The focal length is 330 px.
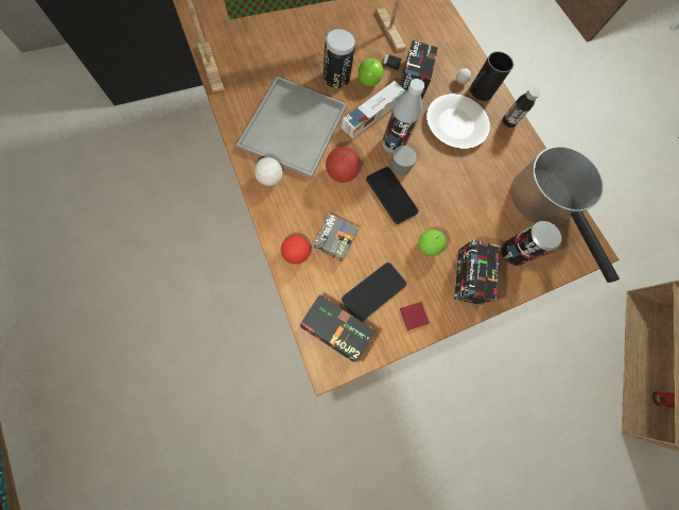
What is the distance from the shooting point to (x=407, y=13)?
1.016 metres

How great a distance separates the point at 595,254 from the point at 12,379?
1938mm

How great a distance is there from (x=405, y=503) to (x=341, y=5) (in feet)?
5.687

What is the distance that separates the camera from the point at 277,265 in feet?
2.431

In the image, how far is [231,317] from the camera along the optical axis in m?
1.416

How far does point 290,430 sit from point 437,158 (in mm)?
1132

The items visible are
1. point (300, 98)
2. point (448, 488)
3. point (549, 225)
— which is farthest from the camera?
point (448, 488)

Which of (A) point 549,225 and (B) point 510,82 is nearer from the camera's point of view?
(A) point 549,225

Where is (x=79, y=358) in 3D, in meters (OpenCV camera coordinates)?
(-1.028, 0.408, 1.313)

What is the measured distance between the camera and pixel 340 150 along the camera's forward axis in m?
0.760

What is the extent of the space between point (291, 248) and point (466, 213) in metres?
0.445

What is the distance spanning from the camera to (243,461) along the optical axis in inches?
49.67

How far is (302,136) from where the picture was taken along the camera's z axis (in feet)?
2.770

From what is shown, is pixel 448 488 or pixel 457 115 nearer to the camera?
pixel 457 115

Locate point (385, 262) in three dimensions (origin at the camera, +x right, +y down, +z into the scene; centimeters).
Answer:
(10.6, 1.8, 76.7)

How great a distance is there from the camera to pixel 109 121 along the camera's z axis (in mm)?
1638

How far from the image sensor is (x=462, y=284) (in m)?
0.731

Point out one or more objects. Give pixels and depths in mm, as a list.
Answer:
- bottle [403, 117]: 734 mm
- box [335, 237]: 746 mm
- phone [373, 291]: 735 mm
- mug [491, 75]: 865 mm
